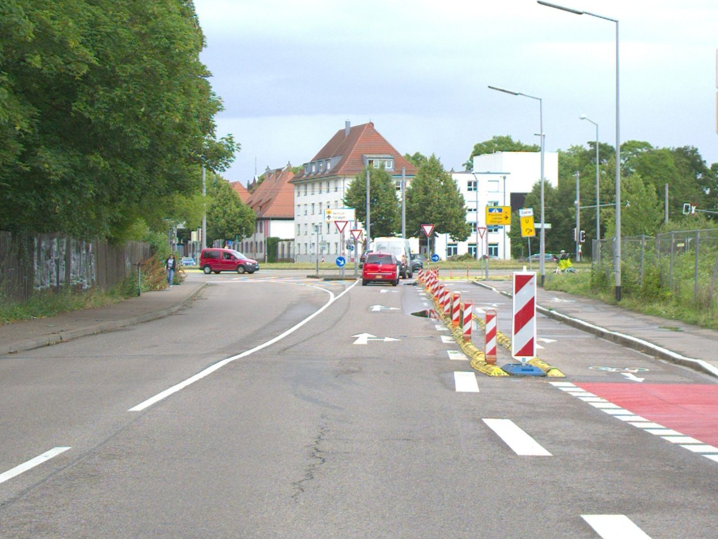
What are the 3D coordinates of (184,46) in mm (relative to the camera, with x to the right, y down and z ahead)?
(-3983, -5063, 40274)

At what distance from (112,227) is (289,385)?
30134 millimetres

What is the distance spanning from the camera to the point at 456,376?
20568 mm

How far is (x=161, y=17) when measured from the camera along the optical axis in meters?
40.5

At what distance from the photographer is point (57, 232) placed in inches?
1727

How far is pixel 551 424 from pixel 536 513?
536 centimetres

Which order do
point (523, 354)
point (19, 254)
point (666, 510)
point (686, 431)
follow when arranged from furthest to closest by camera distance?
point (19, 254), point (523, 354), point (686, 431), point (666, 510)

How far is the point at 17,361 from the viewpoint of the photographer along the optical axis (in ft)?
76.5

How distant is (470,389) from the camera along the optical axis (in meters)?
18.8

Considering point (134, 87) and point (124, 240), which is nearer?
point (134, 87)

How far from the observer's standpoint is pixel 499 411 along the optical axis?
1641 cm

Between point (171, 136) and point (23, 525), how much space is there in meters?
30.7

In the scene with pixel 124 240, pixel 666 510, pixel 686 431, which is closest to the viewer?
pixel 666 510

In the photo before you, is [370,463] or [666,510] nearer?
[666,510]

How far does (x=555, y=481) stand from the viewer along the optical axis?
37.3 ft

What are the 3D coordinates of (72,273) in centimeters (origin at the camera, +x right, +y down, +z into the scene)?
(-740, 9, 4563)

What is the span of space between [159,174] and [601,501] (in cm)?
3187

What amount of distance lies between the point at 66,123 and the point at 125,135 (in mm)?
1314

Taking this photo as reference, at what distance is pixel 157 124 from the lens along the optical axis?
37.9 meters

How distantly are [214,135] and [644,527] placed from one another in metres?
35.7

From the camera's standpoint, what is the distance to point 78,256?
4644 centimetres

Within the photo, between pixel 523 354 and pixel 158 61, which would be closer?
pixel 523 354

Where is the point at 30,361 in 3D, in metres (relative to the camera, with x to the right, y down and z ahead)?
(-4.35, 1.20, 23.34)
